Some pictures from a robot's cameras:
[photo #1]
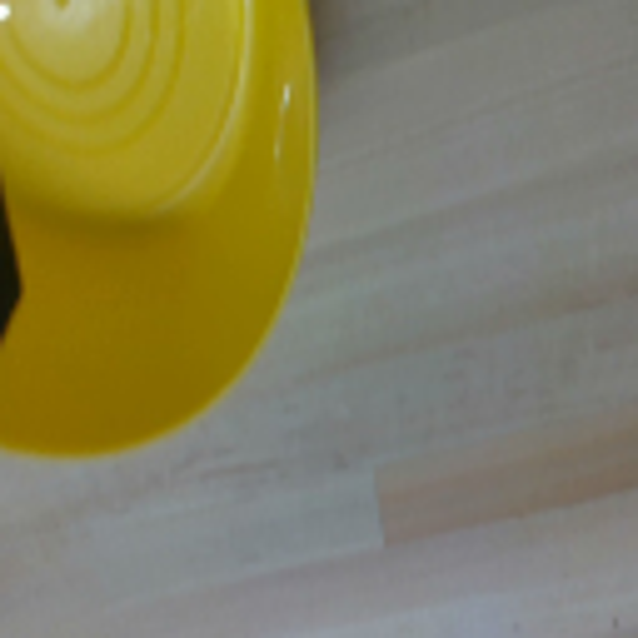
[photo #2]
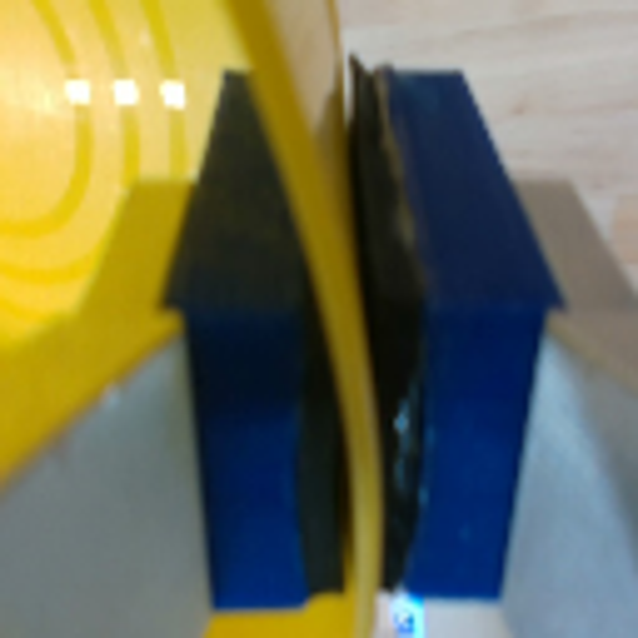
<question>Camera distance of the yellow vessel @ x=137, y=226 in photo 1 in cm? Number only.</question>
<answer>17.1</answer>
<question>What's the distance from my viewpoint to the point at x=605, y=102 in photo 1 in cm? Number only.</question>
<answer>16.3</answer>
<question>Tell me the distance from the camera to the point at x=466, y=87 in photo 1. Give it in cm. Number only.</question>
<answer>16.0</answer>
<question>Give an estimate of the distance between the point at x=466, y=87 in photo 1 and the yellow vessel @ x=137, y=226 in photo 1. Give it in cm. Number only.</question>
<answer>9.3</answer>
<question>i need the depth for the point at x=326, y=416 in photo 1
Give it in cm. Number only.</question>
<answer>21.6</answer>
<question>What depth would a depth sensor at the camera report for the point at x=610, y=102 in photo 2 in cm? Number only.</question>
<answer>28.8</answer>
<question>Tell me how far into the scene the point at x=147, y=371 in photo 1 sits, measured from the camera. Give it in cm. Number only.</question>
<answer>15.4</answer>
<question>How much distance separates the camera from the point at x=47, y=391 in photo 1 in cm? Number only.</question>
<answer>15.2</answer>
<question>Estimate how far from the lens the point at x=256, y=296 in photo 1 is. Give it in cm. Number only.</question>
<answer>14.6</answer>
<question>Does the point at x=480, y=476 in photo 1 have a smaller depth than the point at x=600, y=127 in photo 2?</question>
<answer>yes</answer>
